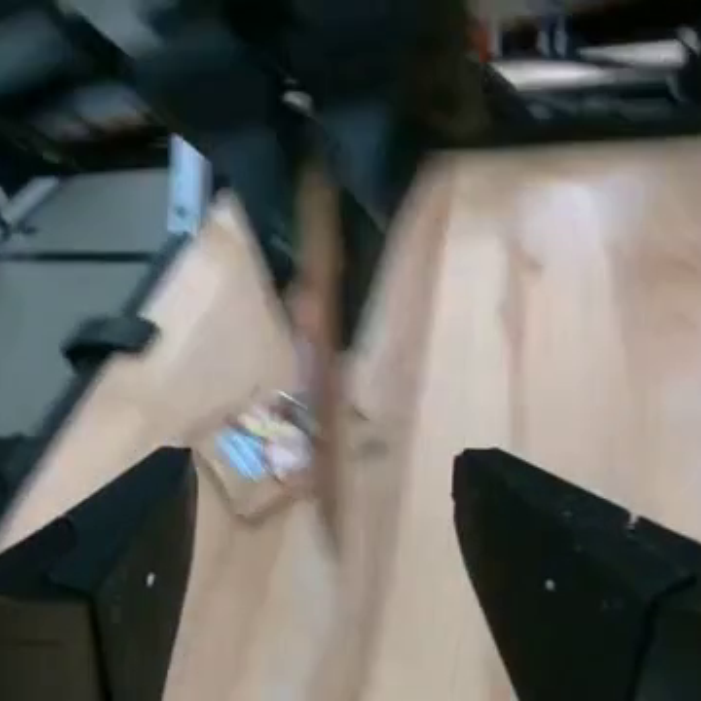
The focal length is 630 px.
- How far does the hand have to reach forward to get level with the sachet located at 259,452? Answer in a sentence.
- Along the tool axis, the sachet located at 259,452 sits beyond the tool tip by 0.168 m.
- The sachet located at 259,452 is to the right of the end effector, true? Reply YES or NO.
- NO
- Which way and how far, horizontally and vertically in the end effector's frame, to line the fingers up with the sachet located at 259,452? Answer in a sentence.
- To center the sachet located at 259,452 on the tool axis, the gripper moves 0.013 m to the left and 0.093 m down.
